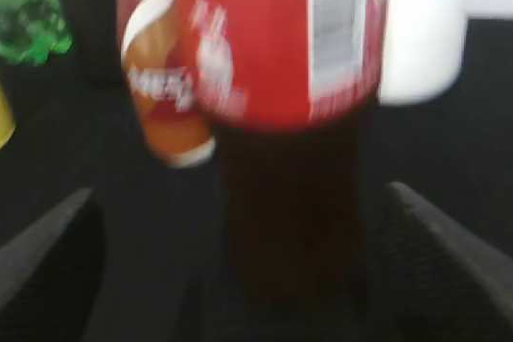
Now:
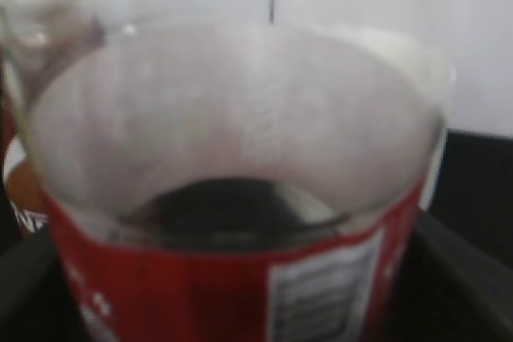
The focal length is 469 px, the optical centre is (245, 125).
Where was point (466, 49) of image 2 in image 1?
out of view
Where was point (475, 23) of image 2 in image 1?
out of view
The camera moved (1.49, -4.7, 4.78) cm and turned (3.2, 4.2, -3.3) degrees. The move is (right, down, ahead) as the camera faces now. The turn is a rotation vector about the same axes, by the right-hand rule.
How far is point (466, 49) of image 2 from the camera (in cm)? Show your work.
In image 1: out of view, so can't triangulate
Depth: about 33.3 cm
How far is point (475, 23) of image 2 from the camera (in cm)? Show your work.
In image 1: out of view, so can't triangulate
Depth: about 32.2 cm
